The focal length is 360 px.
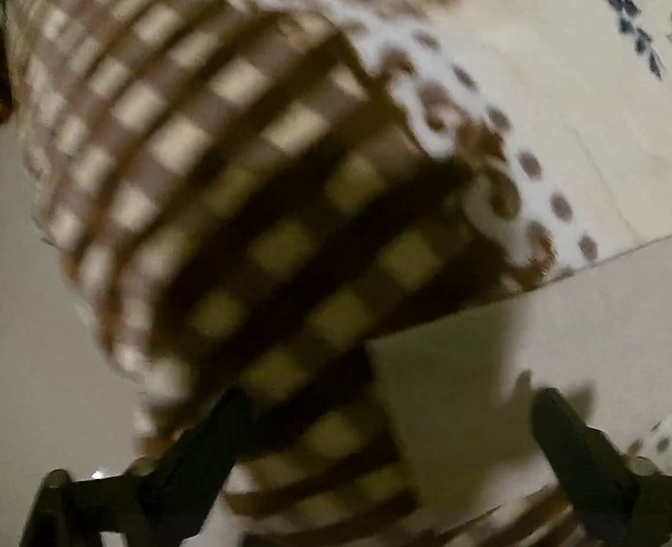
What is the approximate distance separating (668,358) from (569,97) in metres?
0.129

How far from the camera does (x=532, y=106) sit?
107 millimetres

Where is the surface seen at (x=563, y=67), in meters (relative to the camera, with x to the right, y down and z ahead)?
(0.087, -0.085, 0.105)

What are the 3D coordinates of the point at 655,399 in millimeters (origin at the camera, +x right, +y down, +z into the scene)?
(149, 60, 112)

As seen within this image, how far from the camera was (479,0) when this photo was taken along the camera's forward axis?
4.19 inches

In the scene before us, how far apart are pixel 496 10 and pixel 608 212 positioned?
9.4 centimetres

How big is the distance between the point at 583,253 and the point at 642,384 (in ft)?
0.238

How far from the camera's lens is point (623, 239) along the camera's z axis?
0.108 metres

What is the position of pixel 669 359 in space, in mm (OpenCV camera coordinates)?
(156, 41, 111)

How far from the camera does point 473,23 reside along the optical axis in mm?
107

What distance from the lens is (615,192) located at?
0.107m

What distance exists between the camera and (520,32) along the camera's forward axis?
10.6cm

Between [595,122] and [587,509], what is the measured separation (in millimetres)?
136

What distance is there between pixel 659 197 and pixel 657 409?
10.4cm

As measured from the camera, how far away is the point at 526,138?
10.7 centimetres

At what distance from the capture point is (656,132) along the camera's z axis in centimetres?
10.8

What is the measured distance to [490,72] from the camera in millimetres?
108

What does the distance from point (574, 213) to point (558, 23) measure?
0.090 meters
